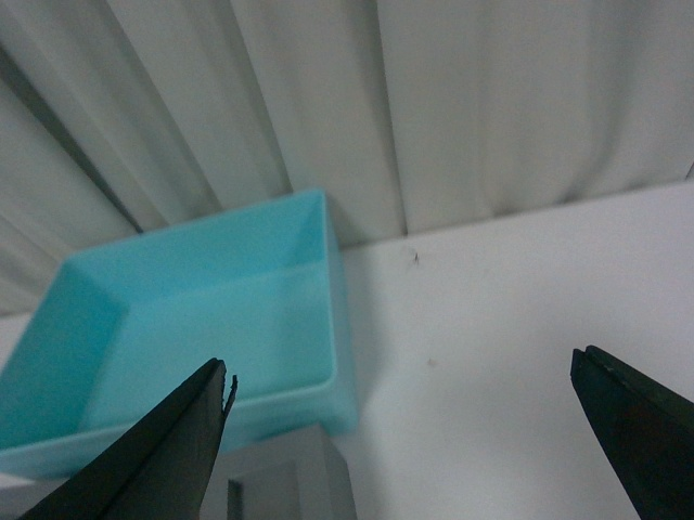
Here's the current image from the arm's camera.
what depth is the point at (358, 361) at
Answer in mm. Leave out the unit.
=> 424
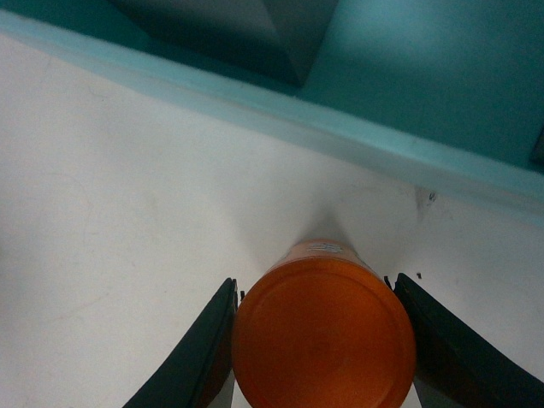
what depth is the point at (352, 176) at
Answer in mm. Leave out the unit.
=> 159
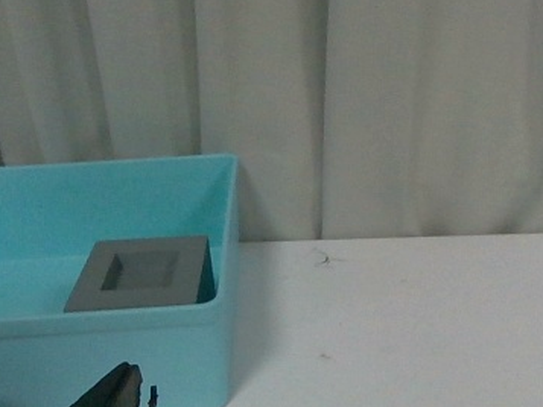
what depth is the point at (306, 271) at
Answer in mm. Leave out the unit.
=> 572
